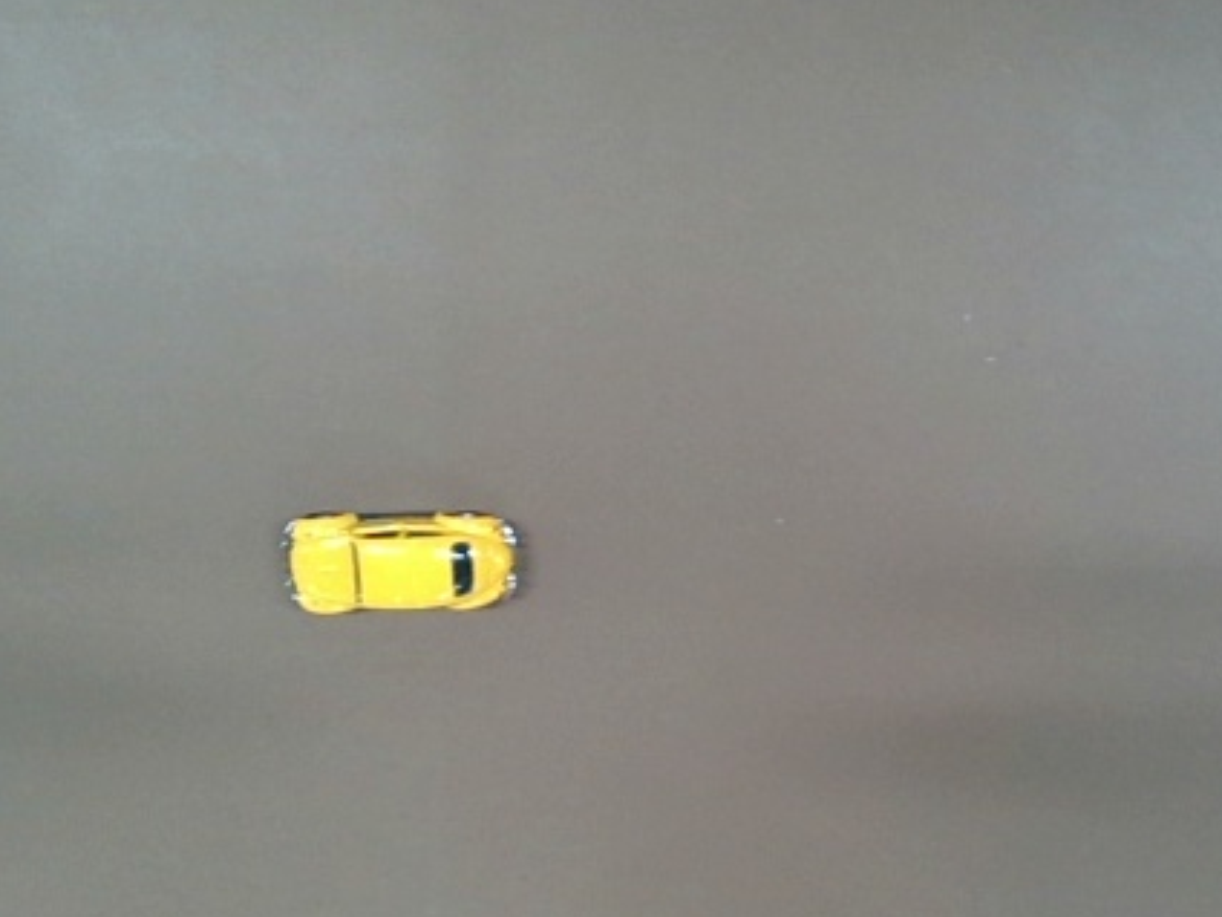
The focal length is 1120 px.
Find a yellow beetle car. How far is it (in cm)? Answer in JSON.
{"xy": [353, 563], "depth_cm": 52.5}
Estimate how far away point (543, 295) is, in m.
0.518
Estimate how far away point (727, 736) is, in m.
0.569
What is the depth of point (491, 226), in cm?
51.0
